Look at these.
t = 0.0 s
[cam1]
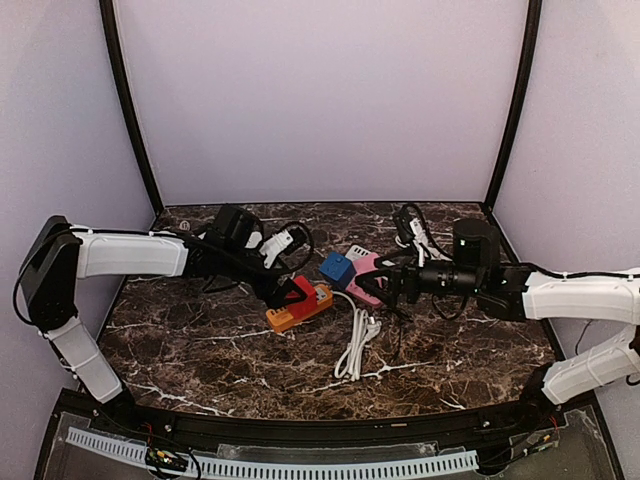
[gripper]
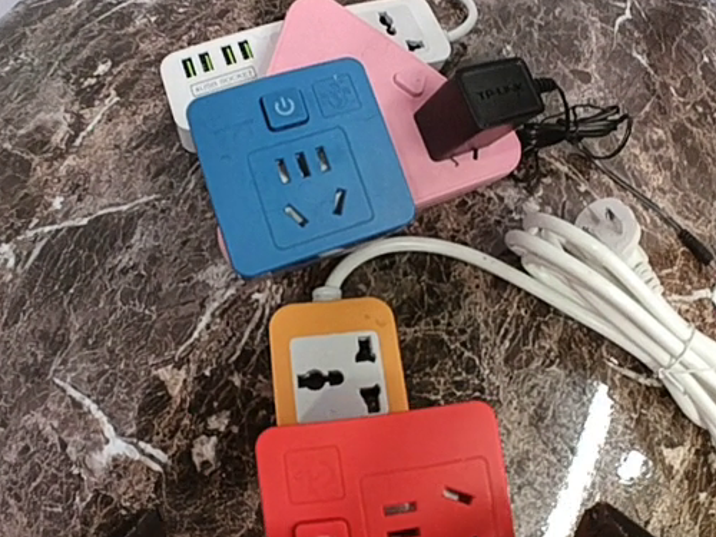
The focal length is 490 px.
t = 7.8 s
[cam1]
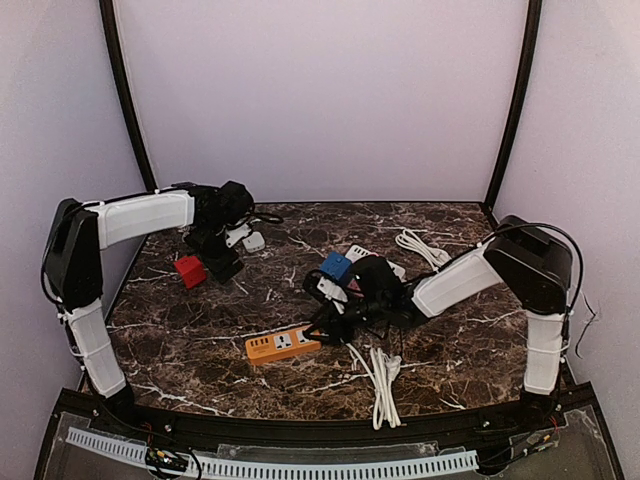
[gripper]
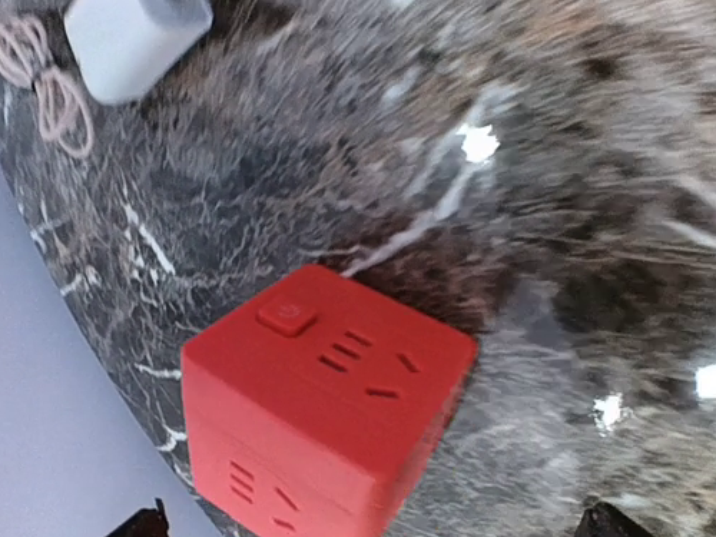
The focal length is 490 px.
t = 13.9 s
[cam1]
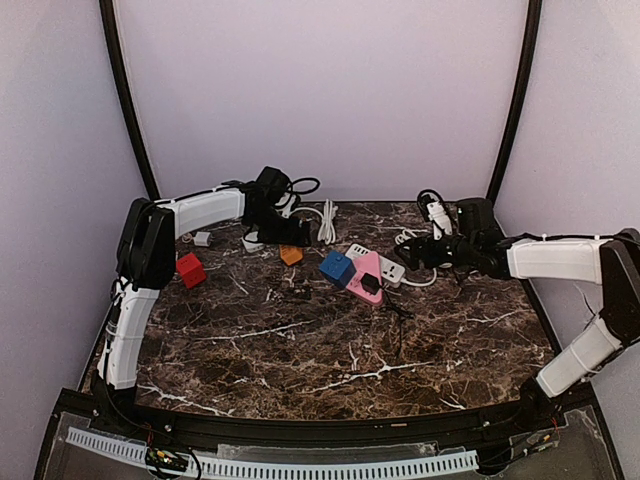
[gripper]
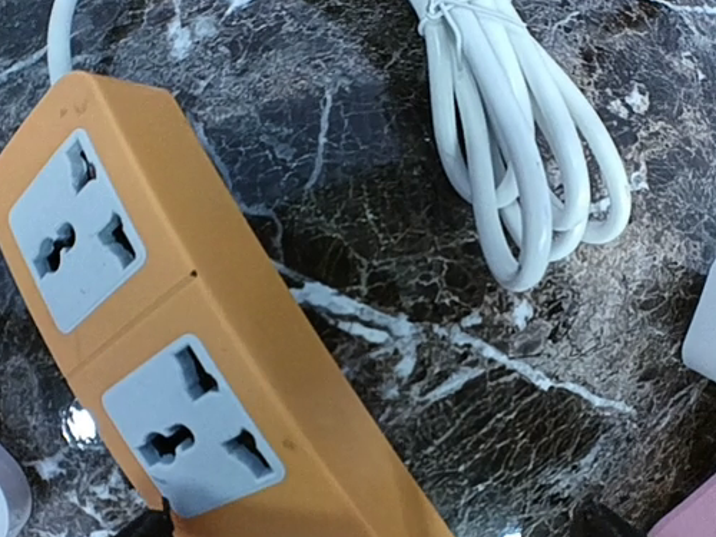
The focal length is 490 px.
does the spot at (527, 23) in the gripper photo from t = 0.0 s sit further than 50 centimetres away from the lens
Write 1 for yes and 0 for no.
0
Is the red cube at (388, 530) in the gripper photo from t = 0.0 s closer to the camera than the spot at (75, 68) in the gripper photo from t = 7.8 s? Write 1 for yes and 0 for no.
1
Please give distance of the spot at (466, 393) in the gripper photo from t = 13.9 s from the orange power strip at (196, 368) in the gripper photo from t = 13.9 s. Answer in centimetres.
8.7 centimetres
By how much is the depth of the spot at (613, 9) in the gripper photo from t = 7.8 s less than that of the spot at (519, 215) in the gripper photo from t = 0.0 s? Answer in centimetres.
16.4 centimetres
